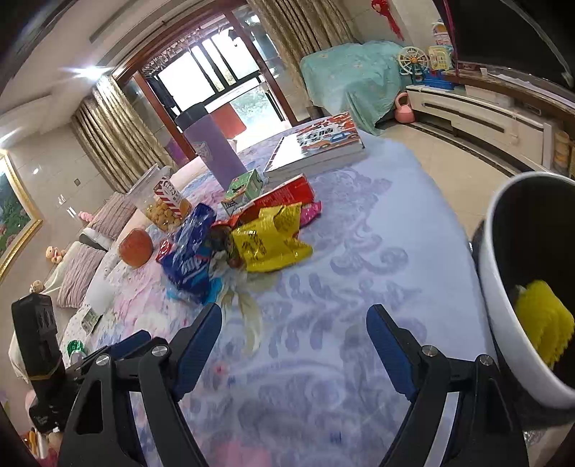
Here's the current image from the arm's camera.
how about the blue bag seen at x=191, y=255, is it farther than 10cm from the camera
Return a boolean.
True
